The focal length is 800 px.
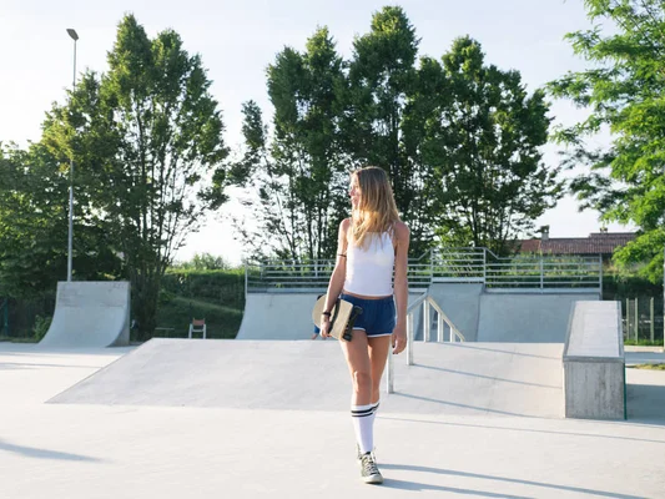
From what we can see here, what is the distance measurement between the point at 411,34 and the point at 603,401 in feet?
73.7

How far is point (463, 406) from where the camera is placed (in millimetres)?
7673

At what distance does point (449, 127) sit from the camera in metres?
27.5

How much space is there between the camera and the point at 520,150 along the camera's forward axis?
26946 millimetres

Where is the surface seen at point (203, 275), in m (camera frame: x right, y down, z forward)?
(-5.53, 1.10, 34.36)

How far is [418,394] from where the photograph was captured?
8.11 meters

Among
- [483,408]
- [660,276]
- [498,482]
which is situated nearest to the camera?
[498,482]

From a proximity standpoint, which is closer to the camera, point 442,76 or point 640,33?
point 640,33

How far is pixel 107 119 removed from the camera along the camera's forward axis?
27208 mm

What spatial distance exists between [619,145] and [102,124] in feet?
61.7

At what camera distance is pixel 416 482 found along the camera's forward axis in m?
4.55

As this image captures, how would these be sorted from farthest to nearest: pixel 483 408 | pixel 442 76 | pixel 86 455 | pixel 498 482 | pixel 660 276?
pixel 442 76 → pixel 660 276 → pixel 483 408 → pixel 86 455 → pixel 498 482

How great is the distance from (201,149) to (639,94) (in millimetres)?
17250

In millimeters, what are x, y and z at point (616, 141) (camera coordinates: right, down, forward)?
(4839, -1836, 13513)

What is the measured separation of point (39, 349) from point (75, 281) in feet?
22.0

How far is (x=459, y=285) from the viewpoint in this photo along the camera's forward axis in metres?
25.5

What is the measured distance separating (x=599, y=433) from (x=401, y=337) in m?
2.49

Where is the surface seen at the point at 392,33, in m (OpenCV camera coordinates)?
(2.06, -7.44, 27.39)

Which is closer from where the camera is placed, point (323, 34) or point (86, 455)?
point (86, 455)

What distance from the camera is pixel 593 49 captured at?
12995 millimetres

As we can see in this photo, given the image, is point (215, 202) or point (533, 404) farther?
point (215, 202)

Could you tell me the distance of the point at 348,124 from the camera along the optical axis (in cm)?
2720

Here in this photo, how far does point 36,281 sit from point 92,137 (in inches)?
230
